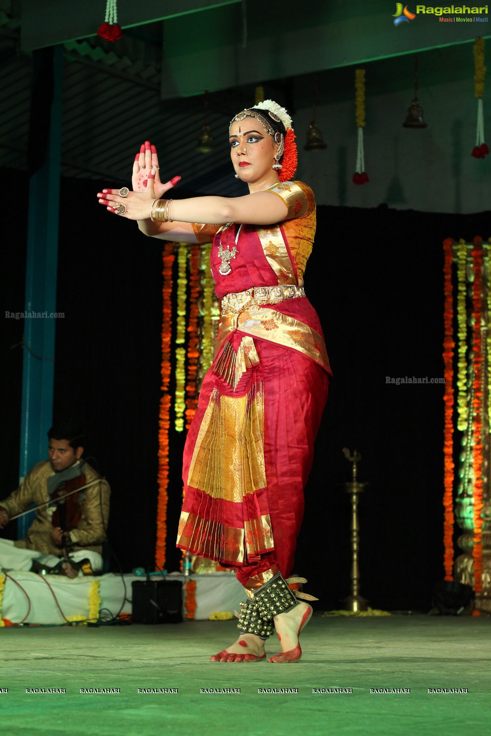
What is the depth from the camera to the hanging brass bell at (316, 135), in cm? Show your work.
Opposite edges: (313, 120), (313, 151)
Actual span across the line of sight ≈ 20.4 cm
Span in the image = 151 − 120 = 31 px
Focal length ≈ 1780 px
Distance = focal length × actual span ÷ span in the image = 1780 × 20.4 ÷ 31 = 1171.4 cm
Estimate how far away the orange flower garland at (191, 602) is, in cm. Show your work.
Opposite edges: (190, 579), (190, 619)
Actual span across the line of sight ≈ 21.3 cm
Span in the image = 619 − 579 = 40 px
Distance = focal length × actual span ÷ span in the image = 1780 × 21.3 ÷ 40 = 947.9 cm
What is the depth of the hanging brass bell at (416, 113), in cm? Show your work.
Opposite edges: (415, 97), (415, 128)
Actual span across the line of sight ≈ 20.1 cm
Span in the image = 128 − 97 = 31 px
Distance = focal length × actual span ÷ span in the image = 1780 × 20.1 ÷ 31 = 1154.1 cm
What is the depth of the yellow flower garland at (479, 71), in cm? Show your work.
Opposite edges: (478, 37), (480, 98)
Actual span across the line of sight ≈ 38.8 cm
Span in the image = √((480 − 478)² + (98 − 37)²) = 61 px
Distance = focal length × actual span ÷ span in the image = 1780 × 38.8 ÷ 61 = 1132.2 cm
